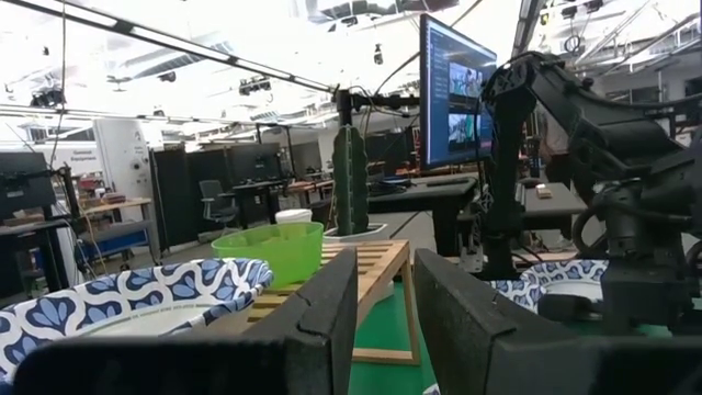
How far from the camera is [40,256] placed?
291.3 centimetres

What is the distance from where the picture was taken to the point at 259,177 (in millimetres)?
5232

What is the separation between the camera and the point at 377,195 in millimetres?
1341

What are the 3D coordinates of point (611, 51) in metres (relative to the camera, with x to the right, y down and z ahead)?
(3.386, -1.975, 4.622)

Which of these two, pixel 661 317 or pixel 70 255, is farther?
pixel 70 255

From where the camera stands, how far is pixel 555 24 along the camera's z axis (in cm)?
464.9

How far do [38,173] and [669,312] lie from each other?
3750mm

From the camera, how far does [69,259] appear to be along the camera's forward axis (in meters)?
3.102

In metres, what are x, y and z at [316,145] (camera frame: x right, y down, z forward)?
(-0.581, -0.862, 5.499)

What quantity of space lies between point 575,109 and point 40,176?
3.648 m

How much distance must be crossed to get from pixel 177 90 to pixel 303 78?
2.072 metres

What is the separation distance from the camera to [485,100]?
587 mm

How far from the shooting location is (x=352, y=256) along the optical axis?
99 millimetres

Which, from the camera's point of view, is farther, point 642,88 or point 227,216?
point 227,216

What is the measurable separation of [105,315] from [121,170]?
6.067 metres

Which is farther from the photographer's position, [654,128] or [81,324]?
[654,128]

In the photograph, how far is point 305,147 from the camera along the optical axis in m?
5.513
